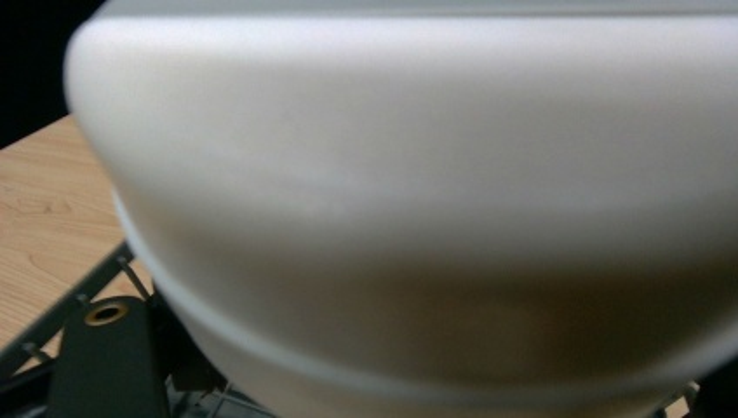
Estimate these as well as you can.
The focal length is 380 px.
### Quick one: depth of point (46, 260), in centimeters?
28.7

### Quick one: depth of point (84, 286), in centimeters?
12.6

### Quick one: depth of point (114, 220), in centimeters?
32.0

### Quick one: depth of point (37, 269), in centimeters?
28.0

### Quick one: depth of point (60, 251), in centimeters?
29.4

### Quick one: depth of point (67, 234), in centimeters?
30.8

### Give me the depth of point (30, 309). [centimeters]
25.4

